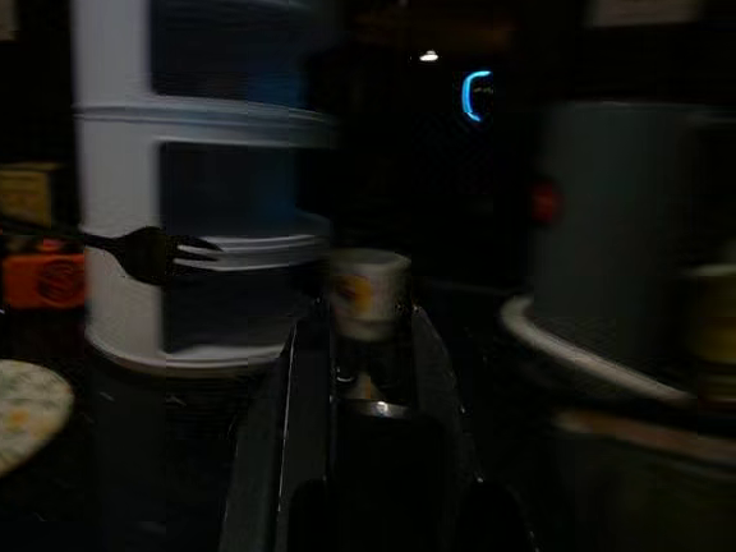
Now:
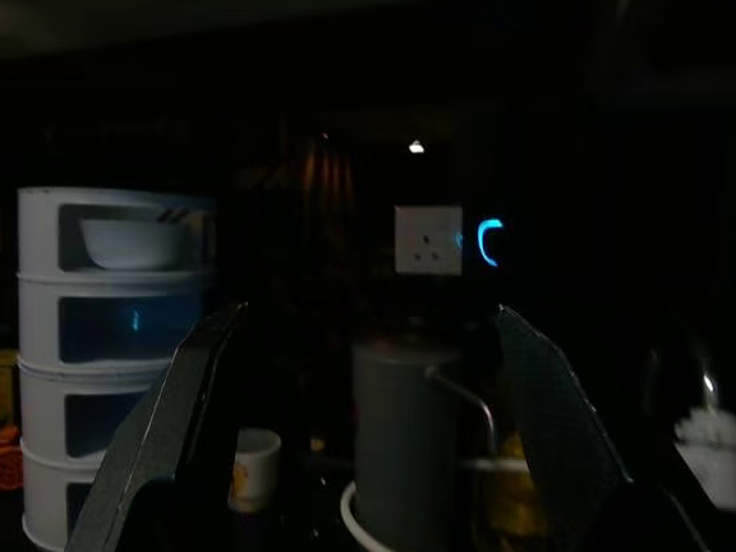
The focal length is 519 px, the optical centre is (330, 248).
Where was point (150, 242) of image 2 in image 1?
out of view
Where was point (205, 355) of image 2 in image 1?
on the gripper
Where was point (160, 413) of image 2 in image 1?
on the gripper
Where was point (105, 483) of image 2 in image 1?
on the gripper
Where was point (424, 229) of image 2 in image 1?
out of view
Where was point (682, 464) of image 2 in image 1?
on the gripper
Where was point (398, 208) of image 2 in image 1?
out of view
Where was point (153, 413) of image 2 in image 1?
on the gripper
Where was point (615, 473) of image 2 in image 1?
on the gripper
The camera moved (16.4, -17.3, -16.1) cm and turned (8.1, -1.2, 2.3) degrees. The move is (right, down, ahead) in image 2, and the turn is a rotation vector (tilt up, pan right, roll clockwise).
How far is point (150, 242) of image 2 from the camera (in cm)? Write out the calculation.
Same point in image 1: out of view, so can't triangulate
Depth ≈ 58.3 cm
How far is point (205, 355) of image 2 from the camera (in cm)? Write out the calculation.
Same point in image 1: it moves with the camera, so can't triangulate
Depth ≈ 8.2 cm
